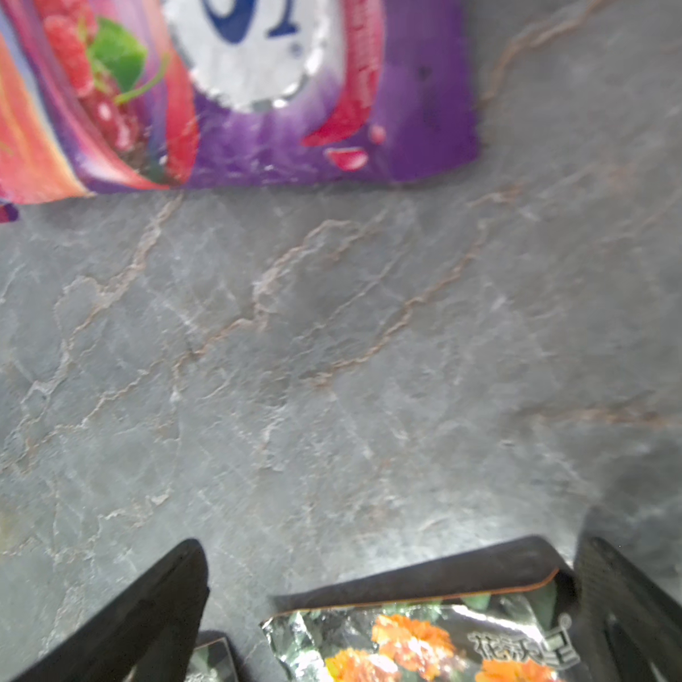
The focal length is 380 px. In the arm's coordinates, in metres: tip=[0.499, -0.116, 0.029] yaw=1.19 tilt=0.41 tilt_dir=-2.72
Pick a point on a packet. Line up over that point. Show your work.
Packet: at (62, 98)
Where the gripper would land: (413, 517)
Offset right in the image ≈ -0.083 m
Offset up in the image ≈ 0.102 m
Image right, in the arm's axes = (cos(yaw), sin(yaw)) = (cos(1.19), sin(1.19)) = (0.372, 0.928)
Image up, in the arm's axes = (-sin(yaw), cos(yaw)) = (-0.928, 0.372)
Move = offset right × image right + offset up × image up = -0.083 × (0.372, 0.928) + 0.102 × (-0.928, 0.372) = (-0.126, -0.039) m
Goal = tip + move = (0.499, -0.116) + (-0.126, -0.039) = (0.373, -0.155) m
Distance to move = √((-0.126)² + (-0.039)²) = 0.132 m
Lined up already (within 0.02 m)? 0.132 ≥ 0.02, so no
